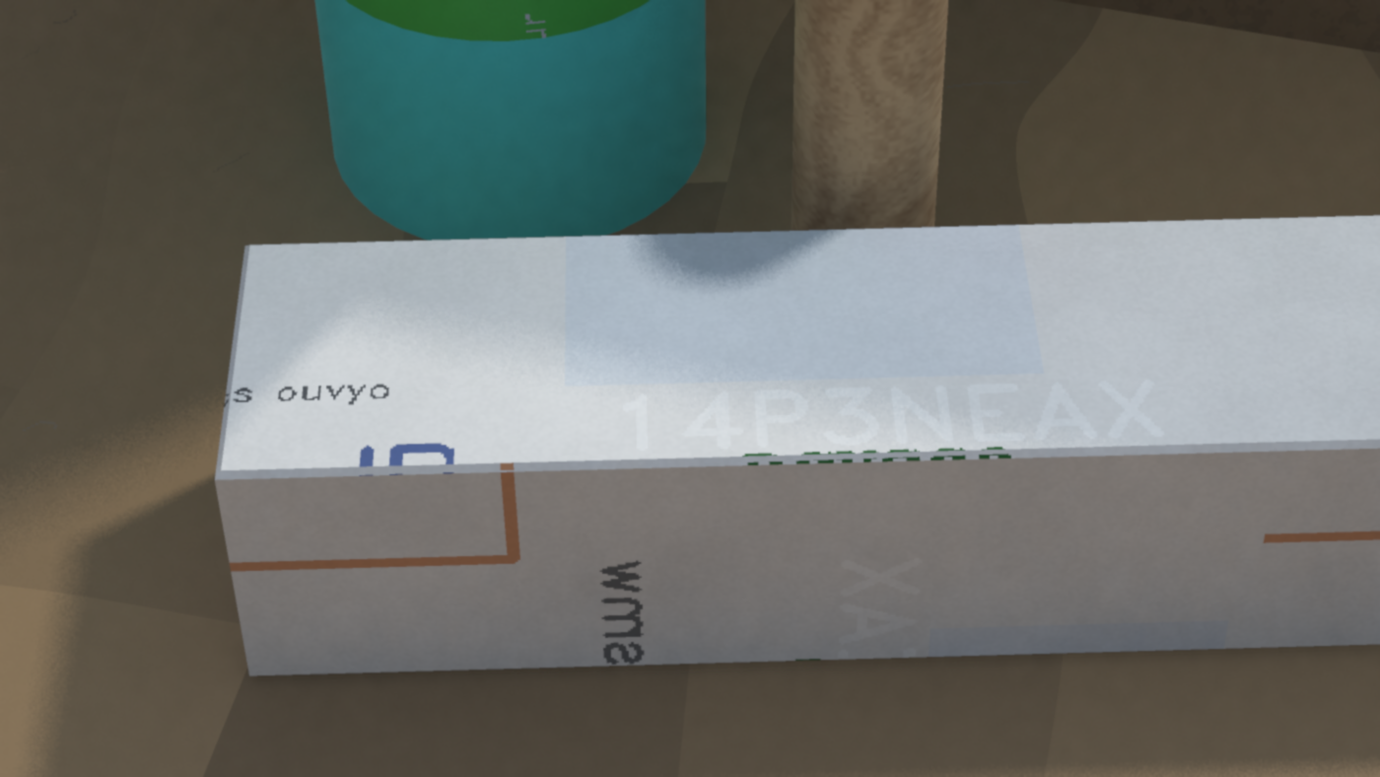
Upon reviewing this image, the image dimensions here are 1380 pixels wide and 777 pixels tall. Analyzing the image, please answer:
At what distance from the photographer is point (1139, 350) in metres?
0.366

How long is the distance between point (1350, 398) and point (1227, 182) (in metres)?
0.097

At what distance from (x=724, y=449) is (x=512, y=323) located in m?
0.036

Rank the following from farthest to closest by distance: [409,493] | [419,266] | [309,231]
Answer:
[309,231], [419,266], [409,493]

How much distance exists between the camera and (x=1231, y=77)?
1.540ft

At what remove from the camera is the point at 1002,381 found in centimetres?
36.2

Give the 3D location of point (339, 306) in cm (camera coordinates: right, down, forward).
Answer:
(-4.6, -1.1, 37.4)

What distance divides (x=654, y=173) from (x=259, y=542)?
0.108 m

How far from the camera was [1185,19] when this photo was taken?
18.91 inches

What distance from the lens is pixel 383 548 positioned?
14.23 inches

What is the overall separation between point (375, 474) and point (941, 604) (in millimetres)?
76

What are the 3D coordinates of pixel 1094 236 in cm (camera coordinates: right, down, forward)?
(5.4, -2.0, 38.2)

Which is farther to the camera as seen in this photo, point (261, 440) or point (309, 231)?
point (309, 231)

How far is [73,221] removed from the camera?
1.464 feet

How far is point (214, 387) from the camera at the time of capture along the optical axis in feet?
1.374

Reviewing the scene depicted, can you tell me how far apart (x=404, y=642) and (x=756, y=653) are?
0.151ft

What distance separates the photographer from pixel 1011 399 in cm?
36.0

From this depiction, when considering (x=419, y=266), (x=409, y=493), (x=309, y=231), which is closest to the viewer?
(x=409, y=493)

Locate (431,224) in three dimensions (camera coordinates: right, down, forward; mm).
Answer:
(-40, -25, 439)

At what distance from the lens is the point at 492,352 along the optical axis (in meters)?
0.367

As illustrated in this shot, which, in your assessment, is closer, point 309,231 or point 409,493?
point 409,493

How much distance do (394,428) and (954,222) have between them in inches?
4.73
